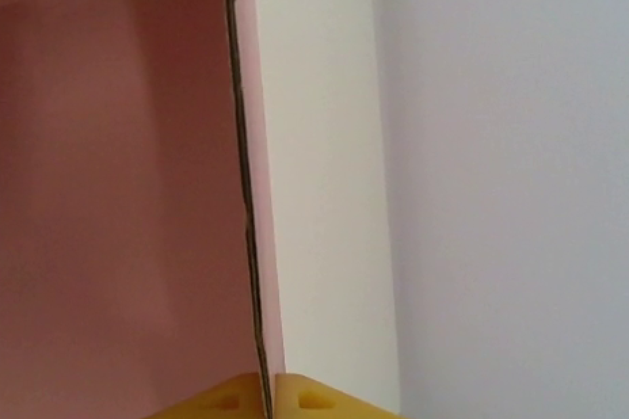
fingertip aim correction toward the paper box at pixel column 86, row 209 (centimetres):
4.9 to the left, 0.6 up
